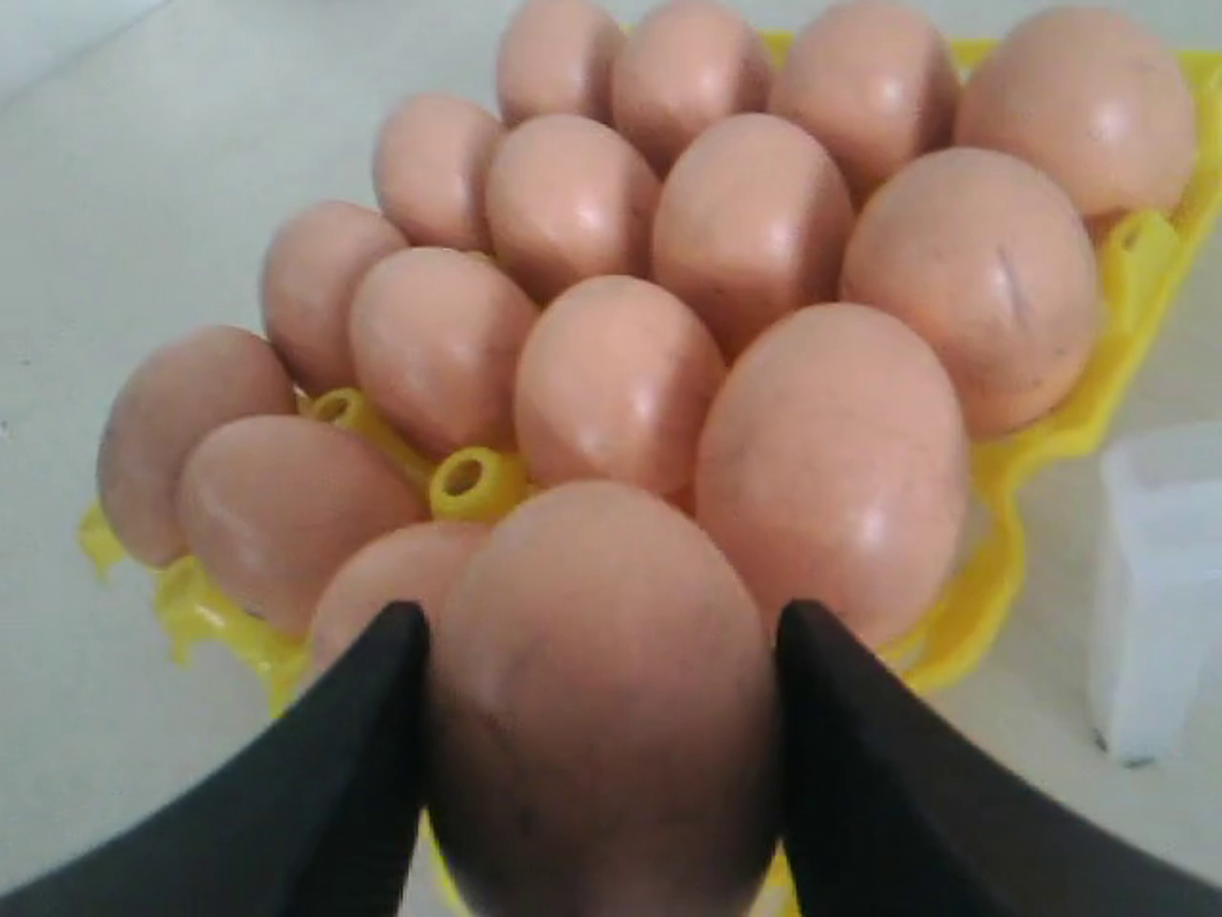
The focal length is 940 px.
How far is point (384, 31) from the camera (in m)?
0.494
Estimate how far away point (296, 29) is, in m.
0.544
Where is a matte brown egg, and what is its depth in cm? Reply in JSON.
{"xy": [281, 495], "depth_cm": 18.1}
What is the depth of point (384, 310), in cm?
19.8
